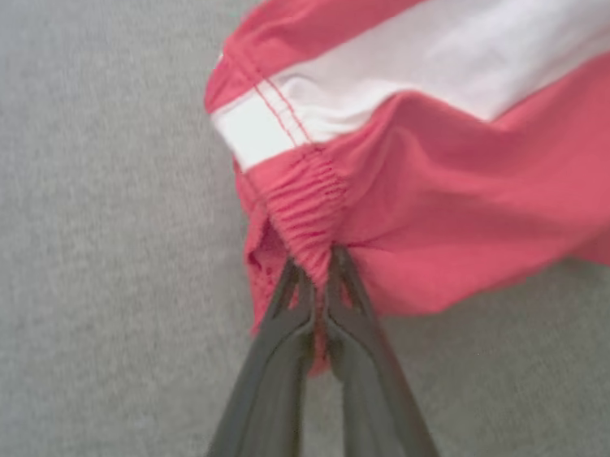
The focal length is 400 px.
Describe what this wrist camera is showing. A piece of red and white fabric, possibly a garment, lies bunched up on a plain grey surface. The two dark jaws of a gripper reach in from the bottom and appear to be pinching the fabric's stitched edge. Nothing else is in view.
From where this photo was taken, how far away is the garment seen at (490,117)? 95 mm
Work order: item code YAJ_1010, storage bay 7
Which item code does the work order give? YAJ_1010
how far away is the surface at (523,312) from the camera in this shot 161 mm
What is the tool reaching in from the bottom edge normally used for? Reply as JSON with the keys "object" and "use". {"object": "gripper", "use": "grasping and holding things"}
